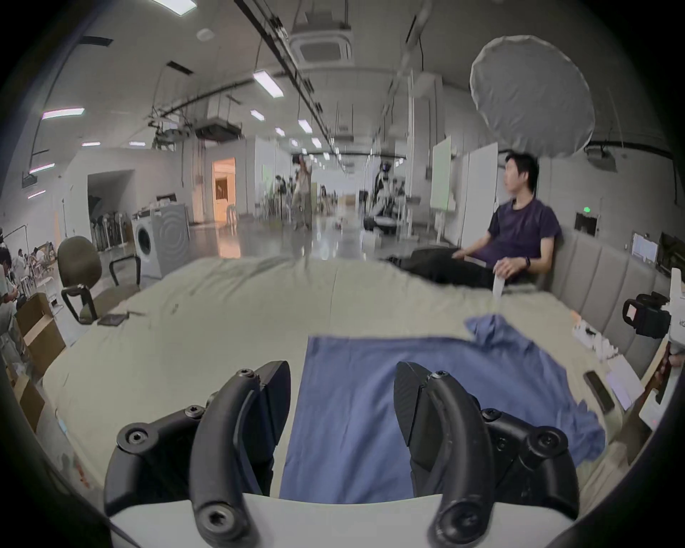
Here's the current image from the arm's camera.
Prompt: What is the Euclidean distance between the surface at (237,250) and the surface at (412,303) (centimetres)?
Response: Approx. 335 centimeters.

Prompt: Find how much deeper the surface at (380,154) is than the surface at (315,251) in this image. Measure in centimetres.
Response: Approx. 315 centimeters.

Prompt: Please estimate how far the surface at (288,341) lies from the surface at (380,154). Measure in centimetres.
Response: Approx. 750 centimeters.

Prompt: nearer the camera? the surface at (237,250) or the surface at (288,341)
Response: The surface at (288,341).

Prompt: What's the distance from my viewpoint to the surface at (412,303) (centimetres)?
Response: Approx. 65 centimeters.

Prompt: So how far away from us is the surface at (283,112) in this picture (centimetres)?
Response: Approx. 541 centimeters.

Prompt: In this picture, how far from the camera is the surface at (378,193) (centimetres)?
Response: Approx. 402 centimeters.

